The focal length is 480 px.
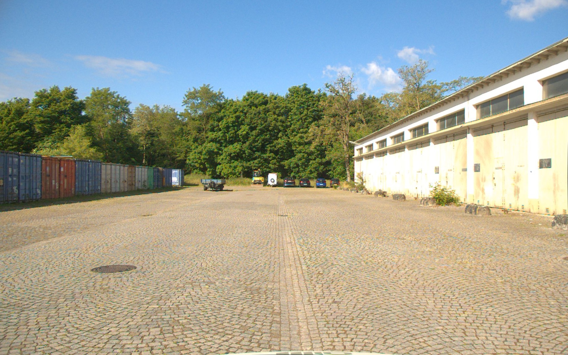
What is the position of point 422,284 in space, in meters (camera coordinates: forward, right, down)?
(6.83, 1.92, 1.50)

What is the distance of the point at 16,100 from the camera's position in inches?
2818

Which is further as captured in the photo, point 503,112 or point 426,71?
point 426,71

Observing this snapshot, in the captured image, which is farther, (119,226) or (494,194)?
(494,194)

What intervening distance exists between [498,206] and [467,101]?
5.77 metres

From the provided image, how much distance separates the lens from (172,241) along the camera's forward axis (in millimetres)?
11856

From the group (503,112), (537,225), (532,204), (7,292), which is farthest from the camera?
(503,112)

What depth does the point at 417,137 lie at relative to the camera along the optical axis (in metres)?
32.4

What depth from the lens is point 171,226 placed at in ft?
51.3

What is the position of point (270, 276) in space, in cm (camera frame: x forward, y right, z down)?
(781, -29, 159)

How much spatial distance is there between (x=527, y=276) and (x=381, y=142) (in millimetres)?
39565

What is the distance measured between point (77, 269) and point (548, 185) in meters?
16.2

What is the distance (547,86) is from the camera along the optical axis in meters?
17.8

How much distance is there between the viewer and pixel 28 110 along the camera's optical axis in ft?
237

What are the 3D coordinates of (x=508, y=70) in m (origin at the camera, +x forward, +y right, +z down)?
(19.60, 9.00, -4.08)

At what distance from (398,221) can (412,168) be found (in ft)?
65.7

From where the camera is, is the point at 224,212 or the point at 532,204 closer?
the point at 532,204

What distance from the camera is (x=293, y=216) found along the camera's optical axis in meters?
20.7

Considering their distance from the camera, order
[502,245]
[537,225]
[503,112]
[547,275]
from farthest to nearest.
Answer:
[503,112]
[537,225]
[502,245]
[547,275]

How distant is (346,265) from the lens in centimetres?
852

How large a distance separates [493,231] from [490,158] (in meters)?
10.8

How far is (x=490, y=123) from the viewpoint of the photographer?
73.3 ft

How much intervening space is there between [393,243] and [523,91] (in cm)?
1161
